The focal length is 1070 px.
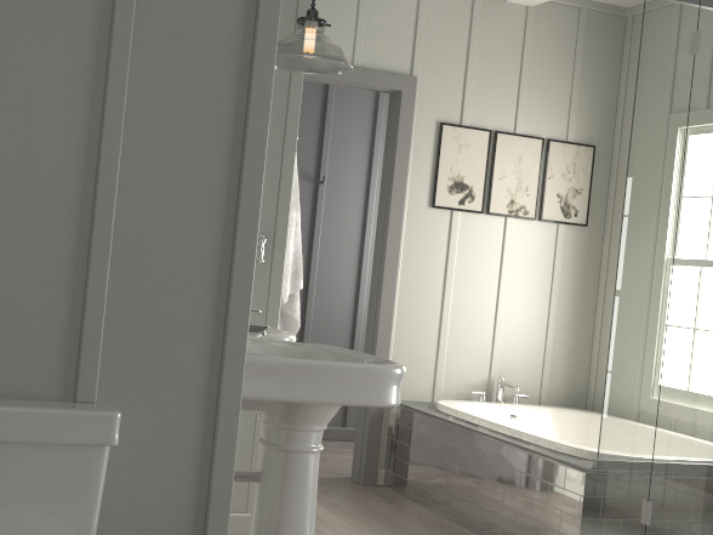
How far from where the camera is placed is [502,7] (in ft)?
19.7

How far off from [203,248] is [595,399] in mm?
4256

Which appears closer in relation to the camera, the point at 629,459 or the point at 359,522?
the point at 629,459

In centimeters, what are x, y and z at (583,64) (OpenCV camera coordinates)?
(127, -114, 624)

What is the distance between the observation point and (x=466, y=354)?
19.7ft

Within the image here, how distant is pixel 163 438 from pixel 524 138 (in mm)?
4034

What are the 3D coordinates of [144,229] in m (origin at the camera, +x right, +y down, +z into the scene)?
(-0.48, -0.09, 2.41)

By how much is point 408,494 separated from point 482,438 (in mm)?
760

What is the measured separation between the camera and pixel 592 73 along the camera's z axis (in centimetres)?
626

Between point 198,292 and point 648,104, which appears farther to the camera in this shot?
point 648,104

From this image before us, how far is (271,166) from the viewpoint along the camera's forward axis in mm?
4401

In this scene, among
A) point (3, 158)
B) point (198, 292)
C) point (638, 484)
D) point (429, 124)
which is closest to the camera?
point (3, 158)

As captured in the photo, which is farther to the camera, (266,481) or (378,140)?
(378,140)

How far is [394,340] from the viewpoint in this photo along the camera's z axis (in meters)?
5.82

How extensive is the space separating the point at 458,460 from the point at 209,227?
2.97 meters

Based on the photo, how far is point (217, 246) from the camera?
2.48 meters

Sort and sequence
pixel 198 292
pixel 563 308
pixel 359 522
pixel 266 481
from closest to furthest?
pixel 198 292 → pixel 266 481 → pixel 359 522 → pixel 563 308

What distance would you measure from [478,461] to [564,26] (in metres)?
2.60

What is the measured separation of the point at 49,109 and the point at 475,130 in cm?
389

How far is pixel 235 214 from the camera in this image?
250cm

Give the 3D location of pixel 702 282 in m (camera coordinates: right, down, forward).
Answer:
(1.20, 0.05, 3.90)

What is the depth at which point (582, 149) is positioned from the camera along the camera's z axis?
246 inches

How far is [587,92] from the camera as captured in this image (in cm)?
626
